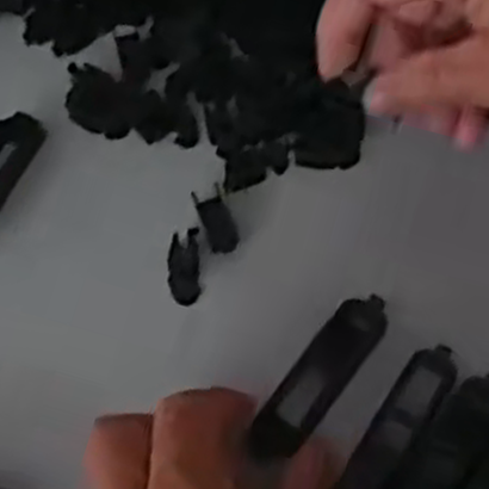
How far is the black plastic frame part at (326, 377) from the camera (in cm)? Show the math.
Edge pixels: (378, 296), (256, 460)
Actual size ≈ 7.5 cm
Size in the image = √((378 - 256)² + (460 - 296)²) = 204 px
Focal length ≈ 950 px
Distance = focal length · actual size / size in the image = 950 · 7.5 / 204 = 34.9 cm
